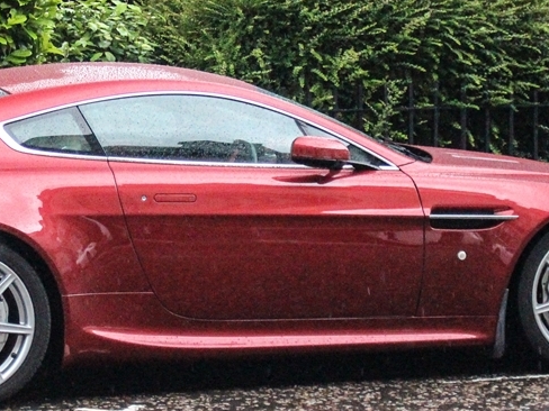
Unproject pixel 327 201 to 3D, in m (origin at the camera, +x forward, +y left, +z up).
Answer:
(7.30, -0.23, 0.02)

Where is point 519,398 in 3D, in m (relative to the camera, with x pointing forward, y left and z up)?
(7.16, -1.05, -0.83)

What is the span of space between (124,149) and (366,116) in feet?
11.7

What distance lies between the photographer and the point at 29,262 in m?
6.84

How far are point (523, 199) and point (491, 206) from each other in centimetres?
17

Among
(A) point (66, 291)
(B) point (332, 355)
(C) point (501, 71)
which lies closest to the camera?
(A) point (66, 291)

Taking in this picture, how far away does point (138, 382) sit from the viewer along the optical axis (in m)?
7.48

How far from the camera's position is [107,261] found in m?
6.91

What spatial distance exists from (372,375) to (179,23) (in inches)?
167

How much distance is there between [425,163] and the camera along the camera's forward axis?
7.71 m

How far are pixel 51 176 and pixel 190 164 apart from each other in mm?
641

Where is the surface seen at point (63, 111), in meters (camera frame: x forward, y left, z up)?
(7.11, 0.91, 0.41)

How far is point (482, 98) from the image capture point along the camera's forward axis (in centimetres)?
1082

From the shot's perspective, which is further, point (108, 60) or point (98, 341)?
point (108, 60)

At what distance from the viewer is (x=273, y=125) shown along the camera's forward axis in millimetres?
7448

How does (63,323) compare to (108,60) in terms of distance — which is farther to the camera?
(108,60)

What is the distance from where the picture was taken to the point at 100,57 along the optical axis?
1085cm

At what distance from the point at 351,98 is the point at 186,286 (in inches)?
151

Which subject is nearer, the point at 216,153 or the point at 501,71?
the point at 216,153

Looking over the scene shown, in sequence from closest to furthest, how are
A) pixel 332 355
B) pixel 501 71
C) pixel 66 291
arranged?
pixel 66 291, pixel 332 355, pixel 501 71

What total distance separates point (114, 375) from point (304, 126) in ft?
4.77

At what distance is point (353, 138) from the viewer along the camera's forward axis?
7.55 meters

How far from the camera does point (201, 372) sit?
773 cm
